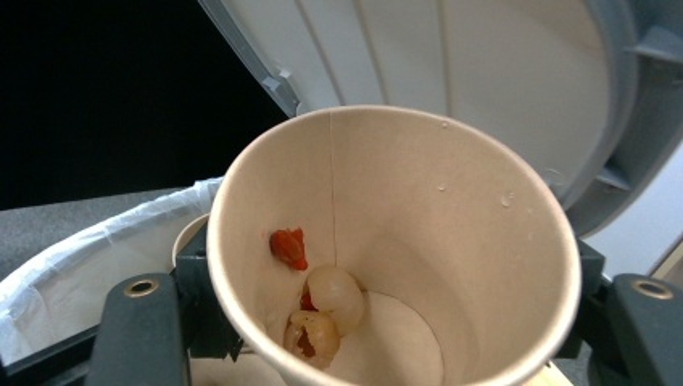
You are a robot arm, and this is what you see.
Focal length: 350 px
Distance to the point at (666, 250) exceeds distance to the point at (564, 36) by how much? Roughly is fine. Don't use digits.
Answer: one hundred seven centimetres
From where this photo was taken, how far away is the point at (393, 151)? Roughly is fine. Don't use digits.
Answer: eleven centimetres
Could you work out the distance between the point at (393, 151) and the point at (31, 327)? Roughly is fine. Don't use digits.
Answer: eighteen centimetres
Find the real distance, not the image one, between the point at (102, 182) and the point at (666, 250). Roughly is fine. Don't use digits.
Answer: one hundred sixty-eight centimetres
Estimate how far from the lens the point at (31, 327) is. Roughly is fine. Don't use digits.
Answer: fifteen centimetres
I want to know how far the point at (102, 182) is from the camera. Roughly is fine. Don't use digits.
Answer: eighty-one centimetres
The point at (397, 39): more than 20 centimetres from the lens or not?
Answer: no
